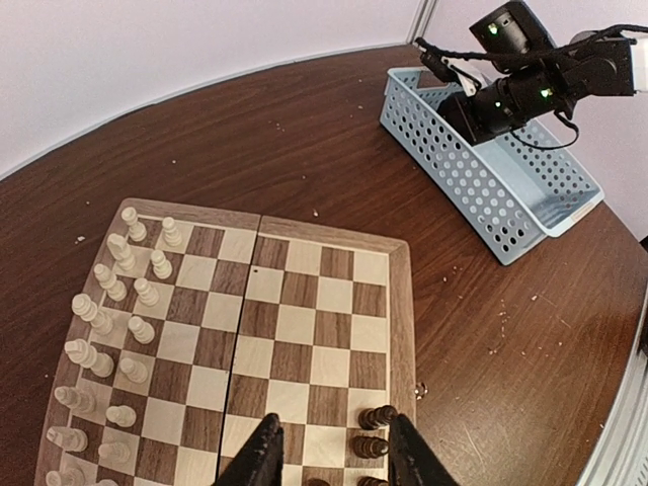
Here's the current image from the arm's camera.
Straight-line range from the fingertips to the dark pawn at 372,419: 132 mm.
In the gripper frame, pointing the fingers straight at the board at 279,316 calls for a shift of 45 mm to the left and 67 mm down.
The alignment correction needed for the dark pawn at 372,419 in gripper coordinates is 24 mm to the right and 101 mm down.
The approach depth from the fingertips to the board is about 155 mm.
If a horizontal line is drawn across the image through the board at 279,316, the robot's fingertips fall below it.
